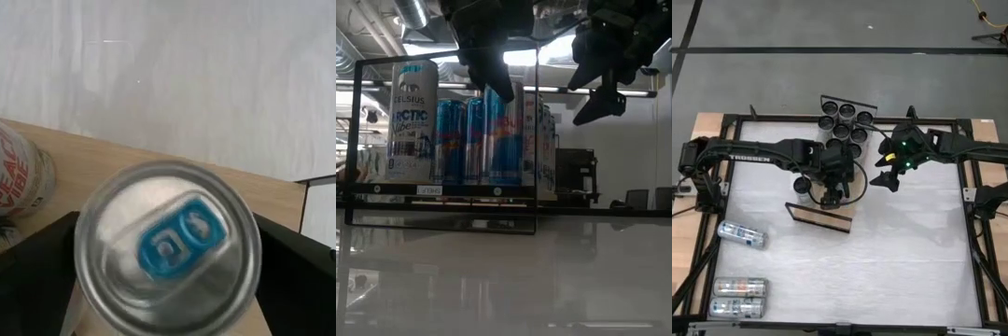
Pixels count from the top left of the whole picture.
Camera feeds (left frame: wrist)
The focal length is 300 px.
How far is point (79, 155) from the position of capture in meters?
0.22

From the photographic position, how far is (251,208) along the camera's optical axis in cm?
22.5

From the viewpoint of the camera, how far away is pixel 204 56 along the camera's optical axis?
11.22 inches

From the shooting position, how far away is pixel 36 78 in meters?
0.27

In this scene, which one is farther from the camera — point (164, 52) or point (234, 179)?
point (164, 52)

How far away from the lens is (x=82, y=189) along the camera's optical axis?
0.715ft

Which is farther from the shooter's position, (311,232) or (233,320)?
(311,232)

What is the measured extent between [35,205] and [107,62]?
15.4cm

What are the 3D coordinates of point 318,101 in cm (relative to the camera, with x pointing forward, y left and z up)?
(28.6, -13.2, 5.9)

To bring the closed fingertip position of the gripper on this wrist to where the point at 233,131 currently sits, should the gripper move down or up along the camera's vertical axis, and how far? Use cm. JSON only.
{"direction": "up", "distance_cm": 5.3}

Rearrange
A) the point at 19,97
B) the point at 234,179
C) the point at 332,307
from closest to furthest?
the point at 332,307 → the point at 234,179 → the point at 19,97

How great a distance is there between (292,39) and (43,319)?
30.6 cm

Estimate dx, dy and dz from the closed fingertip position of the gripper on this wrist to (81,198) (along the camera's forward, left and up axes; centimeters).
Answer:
(10.7, 6.0, -0.2)

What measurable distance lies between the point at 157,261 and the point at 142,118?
0.21 metres

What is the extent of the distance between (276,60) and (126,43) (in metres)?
0.14

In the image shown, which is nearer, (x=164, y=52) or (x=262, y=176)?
(x=262, y=176)

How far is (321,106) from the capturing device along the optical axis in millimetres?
285

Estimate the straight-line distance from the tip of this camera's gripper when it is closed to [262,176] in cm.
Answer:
14.1

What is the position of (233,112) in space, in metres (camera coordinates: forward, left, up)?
(0.279, -0.057, 0.050)

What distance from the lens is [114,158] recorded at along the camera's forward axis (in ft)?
0.73

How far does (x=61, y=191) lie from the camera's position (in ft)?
0.71

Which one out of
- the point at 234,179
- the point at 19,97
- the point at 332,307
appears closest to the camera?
the point at 332,307

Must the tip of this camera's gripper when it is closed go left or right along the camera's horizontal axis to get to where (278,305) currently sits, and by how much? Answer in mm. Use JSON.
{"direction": "right", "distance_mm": 34}

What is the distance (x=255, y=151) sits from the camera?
27.6 centimetres

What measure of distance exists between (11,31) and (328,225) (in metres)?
0.34

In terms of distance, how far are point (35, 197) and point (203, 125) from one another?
0.16 metres

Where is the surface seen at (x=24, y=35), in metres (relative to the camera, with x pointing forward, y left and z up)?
(0.276, 0.138, 0.128)
